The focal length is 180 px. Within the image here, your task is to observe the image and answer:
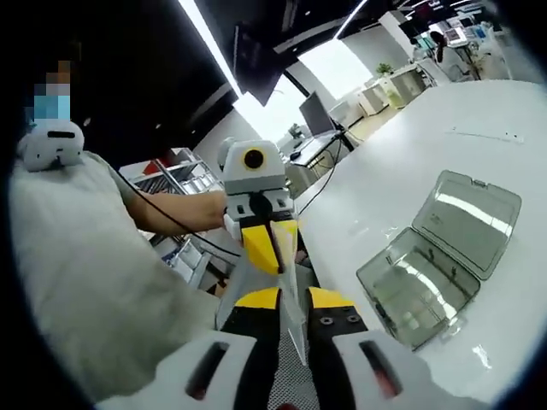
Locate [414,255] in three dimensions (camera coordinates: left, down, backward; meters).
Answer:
(-0.212, 0.078, -0.238)

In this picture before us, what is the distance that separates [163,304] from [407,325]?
1.047 ft

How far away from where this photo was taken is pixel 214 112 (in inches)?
148.96

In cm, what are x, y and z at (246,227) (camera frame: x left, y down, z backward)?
(3.5, 1.6, -15.2)

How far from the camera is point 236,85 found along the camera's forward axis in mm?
3027

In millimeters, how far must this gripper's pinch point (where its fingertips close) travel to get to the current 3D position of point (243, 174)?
139

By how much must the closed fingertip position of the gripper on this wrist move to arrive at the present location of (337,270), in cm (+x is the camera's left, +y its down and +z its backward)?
(-9.3, 7.4, -22.7)

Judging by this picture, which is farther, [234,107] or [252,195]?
[234,107]

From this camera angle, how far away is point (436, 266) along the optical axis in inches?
7.59

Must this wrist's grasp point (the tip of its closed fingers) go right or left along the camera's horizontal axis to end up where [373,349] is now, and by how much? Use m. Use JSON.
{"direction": "right", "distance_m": 0.021}

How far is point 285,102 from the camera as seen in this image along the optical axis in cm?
380.6

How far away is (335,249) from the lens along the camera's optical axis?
0.409 m

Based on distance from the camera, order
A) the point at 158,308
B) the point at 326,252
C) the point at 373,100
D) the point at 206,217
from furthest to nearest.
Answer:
1. the point at 373,100
2. the point at 326,252
3. the point at 206,217
4. the point at 158,308

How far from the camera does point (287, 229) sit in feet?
0.479

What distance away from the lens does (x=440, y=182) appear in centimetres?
21.8

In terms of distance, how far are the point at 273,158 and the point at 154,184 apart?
2280 millimetres

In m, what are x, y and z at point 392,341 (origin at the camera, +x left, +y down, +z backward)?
(-0.041, 0.051, -0.046)

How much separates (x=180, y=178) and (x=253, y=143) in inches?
117.13

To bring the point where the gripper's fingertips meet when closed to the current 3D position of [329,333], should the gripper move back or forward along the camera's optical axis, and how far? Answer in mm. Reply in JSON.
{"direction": "back", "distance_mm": 65}

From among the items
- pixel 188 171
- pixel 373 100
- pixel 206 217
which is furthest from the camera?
pixel 373 100

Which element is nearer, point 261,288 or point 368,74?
point 261,288

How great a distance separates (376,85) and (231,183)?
193.92 inches

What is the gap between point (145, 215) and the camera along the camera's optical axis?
0.290 metres

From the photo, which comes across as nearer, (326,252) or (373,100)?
(326,252)

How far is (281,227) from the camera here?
0.138 metres

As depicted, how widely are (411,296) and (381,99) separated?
503.1 cm

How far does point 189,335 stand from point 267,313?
0.581ft
